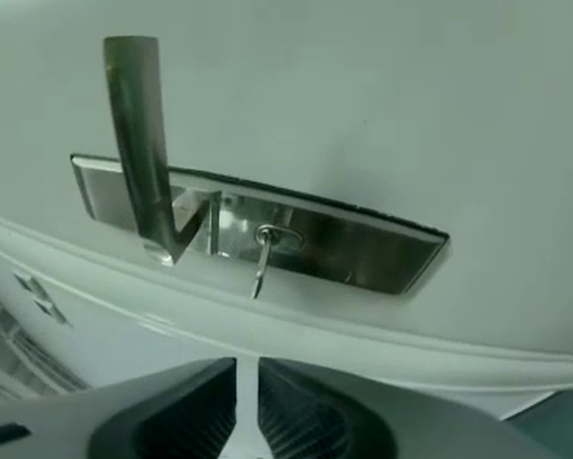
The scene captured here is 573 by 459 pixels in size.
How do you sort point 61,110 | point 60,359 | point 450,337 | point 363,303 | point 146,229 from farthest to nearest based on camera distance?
1. point 60,359
2. point 450,337
3. point 363,303
4. point 61,110
5. point 146,229

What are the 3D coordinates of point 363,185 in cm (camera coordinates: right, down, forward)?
(5.3, -3.0, 16.0)

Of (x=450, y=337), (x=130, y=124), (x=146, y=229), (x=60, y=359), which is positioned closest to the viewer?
(x=130, y=124)

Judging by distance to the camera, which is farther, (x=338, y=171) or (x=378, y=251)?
(x=378, y=251)

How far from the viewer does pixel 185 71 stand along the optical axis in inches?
4.86

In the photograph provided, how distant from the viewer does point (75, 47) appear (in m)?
0.107

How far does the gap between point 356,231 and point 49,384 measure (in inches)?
77.20

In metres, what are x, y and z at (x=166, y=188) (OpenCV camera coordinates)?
(-0.062, -0.022, 0.113)

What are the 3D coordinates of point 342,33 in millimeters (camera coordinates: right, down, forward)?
(33, -104, 108)

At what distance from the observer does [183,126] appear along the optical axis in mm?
144

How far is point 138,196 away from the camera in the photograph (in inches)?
3.98

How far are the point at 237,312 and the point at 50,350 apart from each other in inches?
55.74

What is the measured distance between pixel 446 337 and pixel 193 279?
1.016ft

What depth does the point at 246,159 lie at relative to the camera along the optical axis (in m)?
0.156

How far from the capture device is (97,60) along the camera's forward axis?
0.377 feet

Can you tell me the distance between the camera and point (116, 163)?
0.515ft

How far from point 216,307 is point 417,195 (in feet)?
0.735

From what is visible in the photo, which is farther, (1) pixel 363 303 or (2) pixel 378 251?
(1) pixel 363 303

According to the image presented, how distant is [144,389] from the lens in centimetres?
5.7

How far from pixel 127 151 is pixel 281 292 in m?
0.187

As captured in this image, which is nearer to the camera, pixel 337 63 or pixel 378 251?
pixel 337 63

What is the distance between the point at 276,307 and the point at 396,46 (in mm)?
242

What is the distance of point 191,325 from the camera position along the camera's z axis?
0.264m
